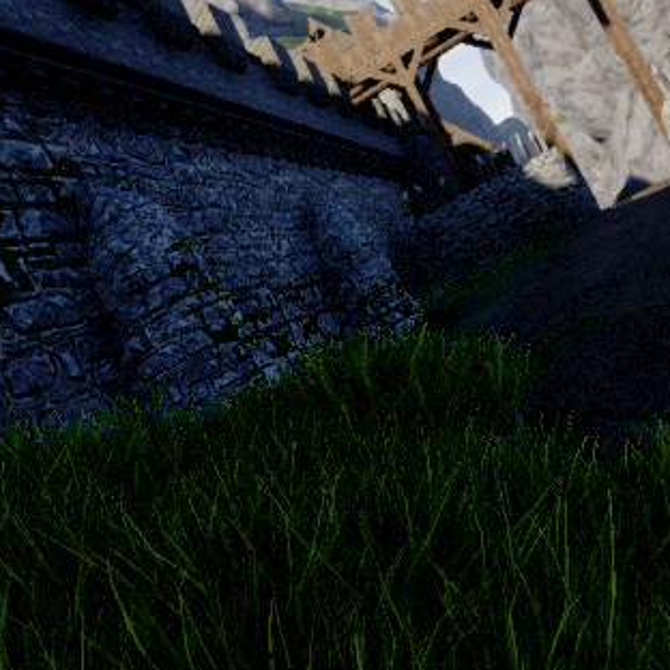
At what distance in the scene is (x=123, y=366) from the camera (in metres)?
11.1

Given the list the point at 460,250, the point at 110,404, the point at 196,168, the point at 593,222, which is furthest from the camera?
the point at 460,250

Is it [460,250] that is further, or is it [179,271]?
[460,250]

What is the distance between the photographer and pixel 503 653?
257cm

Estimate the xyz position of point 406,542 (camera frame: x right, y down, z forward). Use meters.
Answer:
(0.29, 0.82, 2.85)

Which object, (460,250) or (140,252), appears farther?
(460,250)

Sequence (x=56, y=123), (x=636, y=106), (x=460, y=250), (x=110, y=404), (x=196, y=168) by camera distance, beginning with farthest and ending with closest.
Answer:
(x=636, y=106) > (x=460, y=250) > (x=196, y=168) > (x=56, y=123) > (x=110, y=404)

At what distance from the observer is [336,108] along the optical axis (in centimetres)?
2791

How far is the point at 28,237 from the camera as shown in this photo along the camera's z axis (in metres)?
10.4

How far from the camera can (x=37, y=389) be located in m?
9.45

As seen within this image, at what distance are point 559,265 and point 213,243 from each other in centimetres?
925

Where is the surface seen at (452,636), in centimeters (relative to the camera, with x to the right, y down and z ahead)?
(40, 103, 247)

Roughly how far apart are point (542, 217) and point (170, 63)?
15.8m

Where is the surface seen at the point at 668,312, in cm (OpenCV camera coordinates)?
(518, -39, 1064)

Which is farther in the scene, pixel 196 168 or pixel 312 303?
pixel 312 303

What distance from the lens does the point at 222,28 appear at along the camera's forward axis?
18.7 metres

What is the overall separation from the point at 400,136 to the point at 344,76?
8933mm

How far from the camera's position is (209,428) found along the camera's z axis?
6.78 m

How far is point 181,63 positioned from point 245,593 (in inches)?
641

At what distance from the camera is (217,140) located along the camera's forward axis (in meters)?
17.8

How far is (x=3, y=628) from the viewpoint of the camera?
3.03m

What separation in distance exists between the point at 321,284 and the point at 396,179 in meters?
15.6

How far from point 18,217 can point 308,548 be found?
917cm
